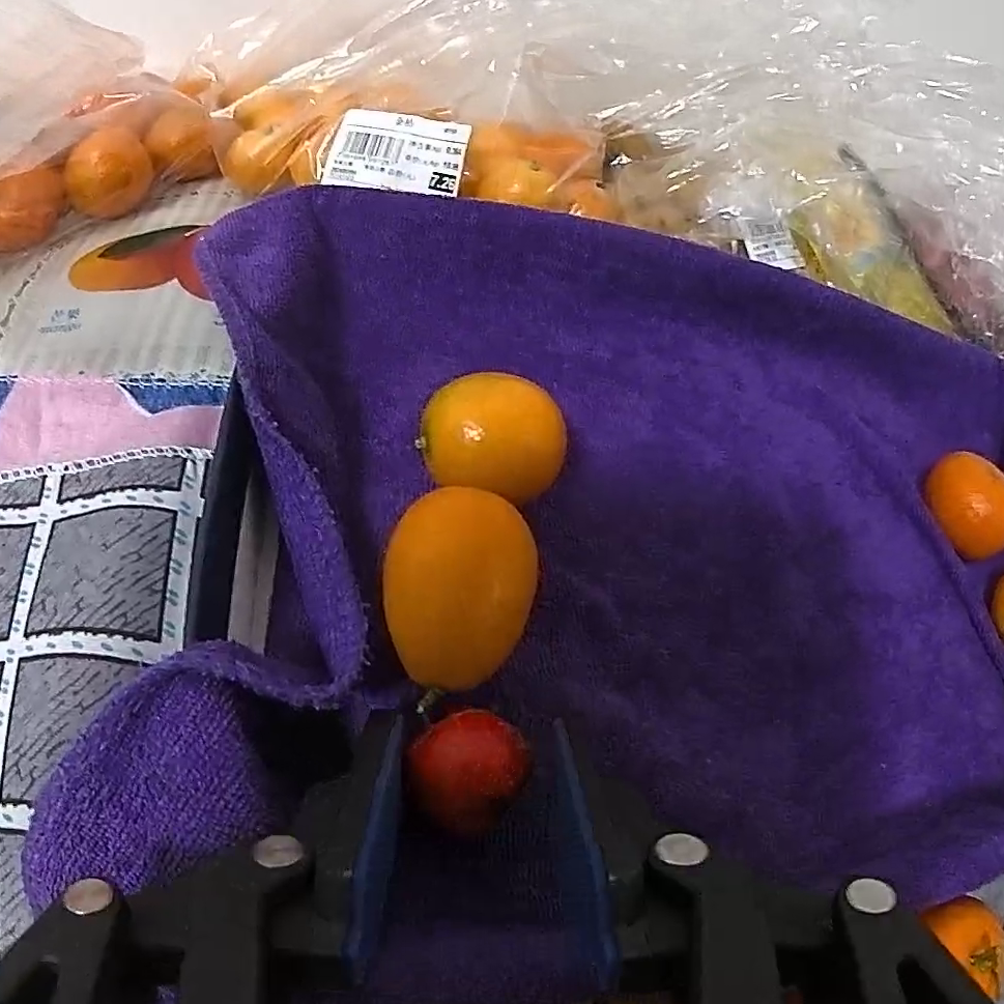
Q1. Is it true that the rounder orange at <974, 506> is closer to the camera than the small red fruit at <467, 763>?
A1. no

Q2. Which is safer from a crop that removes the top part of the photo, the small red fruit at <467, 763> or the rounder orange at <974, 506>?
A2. the small red fruit

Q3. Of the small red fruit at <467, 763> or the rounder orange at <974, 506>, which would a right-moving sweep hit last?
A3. the rounder orange

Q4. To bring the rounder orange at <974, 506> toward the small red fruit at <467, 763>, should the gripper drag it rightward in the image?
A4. no

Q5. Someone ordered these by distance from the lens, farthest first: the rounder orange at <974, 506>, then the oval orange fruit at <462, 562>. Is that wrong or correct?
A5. correct

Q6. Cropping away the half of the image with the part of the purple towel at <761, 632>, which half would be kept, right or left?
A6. left

